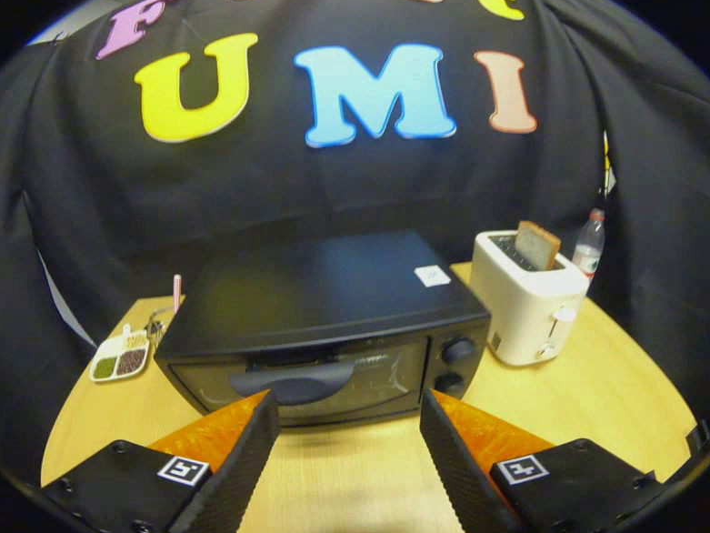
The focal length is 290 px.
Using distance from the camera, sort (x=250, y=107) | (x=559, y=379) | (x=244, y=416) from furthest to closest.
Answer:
1. (x=250, y=107)
2. (x=559, y=379)
3. (x=244, y=416)

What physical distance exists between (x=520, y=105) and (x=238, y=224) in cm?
78.4

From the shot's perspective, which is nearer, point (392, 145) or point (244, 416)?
point (244, 416)

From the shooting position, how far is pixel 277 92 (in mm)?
498

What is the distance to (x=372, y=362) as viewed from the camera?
24.2 cm

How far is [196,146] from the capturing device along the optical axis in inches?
20.61

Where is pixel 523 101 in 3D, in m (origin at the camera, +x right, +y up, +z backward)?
(0.437, 0.501, -0.546)

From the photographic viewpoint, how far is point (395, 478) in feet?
0.747

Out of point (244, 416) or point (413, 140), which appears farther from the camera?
point (413, 140)

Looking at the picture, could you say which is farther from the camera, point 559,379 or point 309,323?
point 559,379

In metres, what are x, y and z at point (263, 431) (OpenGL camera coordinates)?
(-0.043, -0.087, -0.110)

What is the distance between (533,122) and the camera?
22.60 inches

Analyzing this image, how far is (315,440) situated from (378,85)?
73.0 cm

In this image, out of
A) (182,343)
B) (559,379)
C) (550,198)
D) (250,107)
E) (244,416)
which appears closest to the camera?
(244,416)

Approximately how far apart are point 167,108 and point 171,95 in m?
0.041

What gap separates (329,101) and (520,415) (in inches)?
28.16

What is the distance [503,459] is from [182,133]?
0.739 meters

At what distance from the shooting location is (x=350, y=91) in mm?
514

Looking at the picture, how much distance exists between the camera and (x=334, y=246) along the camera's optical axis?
0.388 metres

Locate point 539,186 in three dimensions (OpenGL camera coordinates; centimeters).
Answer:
(50.6, 25.9, -66.0)

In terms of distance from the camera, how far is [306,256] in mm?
368

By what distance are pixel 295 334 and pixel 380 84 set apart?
59.5 cm

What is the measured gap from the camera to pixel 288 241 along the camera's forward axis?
2.139 feet
